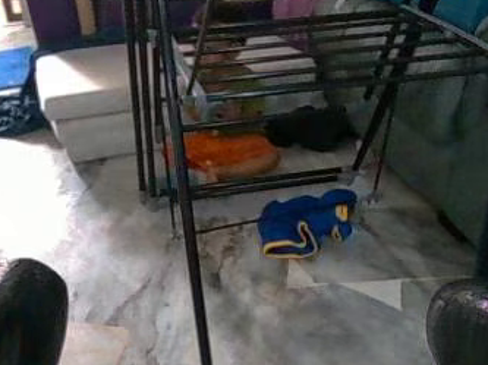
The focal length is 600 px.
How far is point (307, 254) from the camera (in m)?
1.358
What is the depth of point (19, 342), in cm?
8.1
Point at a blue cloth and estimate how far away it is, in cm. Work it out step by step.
Location: (307, 223)
Opposite edges: (258, 235), (352, 216)
Size in the image = √((352 − 258)² + (235 − 216)²) = 96 px
Actual size ≈ 22.7 cm
Distance from the camera = focal length × actual size / size in the image = 600 × 22.7 / 96 = 141.9 cm
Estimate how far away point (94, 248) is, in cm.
141.5
